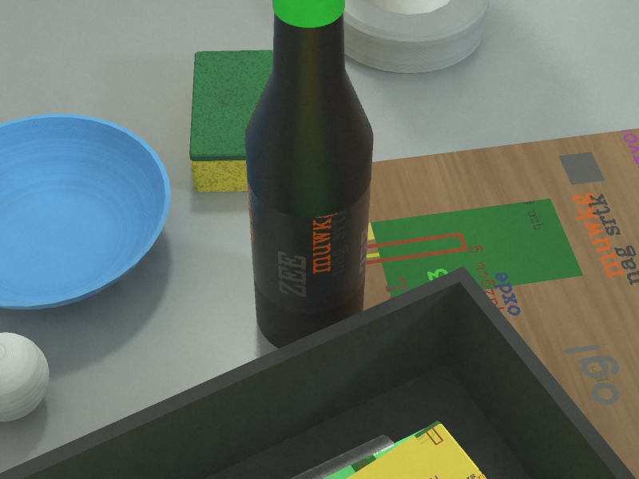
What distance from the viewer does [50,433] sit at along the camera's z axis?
22.22 inches

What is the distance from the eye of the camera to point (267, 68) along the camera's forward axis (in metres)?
0.70

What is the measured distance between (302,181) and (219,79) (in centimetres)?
22.3

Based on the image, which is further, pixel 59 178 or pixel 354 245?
pixel 59 178

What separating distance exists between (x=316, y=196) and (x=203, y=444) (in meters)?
0.13

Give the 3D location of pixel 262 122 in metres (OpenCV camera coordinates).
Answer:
(-0.025, -0.052, 0.486)

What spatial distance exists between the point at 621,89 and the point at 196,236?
1.010ft

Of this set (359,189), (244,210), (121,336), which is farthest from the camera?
(244,210)

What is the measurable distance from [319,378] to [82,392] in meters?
0.14

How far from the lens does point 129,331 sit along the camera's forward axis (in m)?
0.61

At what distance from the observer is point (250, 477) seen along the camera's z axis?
1.783 ft

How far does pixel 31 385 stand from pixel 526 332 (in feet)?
0.88

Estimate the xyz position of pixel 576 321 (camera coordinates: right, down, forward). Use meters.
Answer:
(0.144, 0.046, 0.610)

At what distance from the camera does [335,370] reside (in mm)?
532

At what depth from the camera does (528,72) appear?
74.7 cm

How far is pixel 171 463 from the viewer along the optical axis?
51.6 cm

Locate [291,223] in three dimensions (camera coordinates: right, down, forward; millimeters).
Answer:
(-13, -8, 510)

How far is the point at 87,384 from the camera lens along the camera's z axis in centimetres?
58.4

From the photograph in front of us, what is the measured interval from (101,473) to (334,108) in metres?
0.19

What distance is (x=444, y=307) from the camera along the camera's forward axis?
54.4 cm

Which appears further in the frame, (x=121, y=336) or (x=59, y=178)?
(x=59, y=178)

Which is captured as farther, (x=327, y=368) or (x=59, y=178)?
(x=59, y=178)

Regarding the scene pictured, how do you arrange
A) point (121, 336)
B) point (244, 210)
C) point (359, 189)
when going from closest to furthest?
point (359, 189) → point (121, 336) → point (244, 210)
